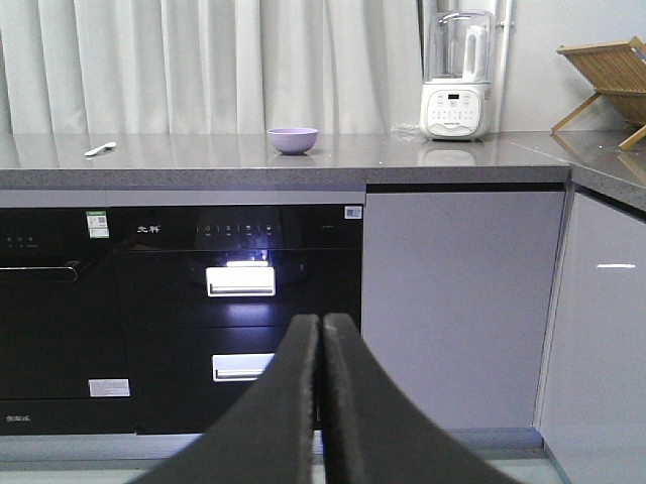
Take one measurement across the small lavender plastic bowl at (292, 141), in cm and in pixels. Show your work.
Actual size ≈ 11.2 cm
Opposite edges: (271, 141), (315, 141)
Apparent size = 315 - 271 = 44 px
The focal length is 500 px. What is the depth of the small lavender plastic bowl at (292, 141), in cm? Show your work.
Depth = focal length × actual size / apparent size = 500 × 11.2 / 44 = 127.3 cm
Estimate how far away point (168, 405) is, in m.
1.32
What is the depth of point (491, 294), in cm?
123.6
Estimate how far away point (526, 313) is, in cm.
125.3
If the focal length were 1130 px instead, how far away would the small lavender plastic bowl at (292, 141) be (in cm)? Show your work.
Depth = focal length × actual size / apparent size = 1130 × 11.2 / 44 = 287.6 cm
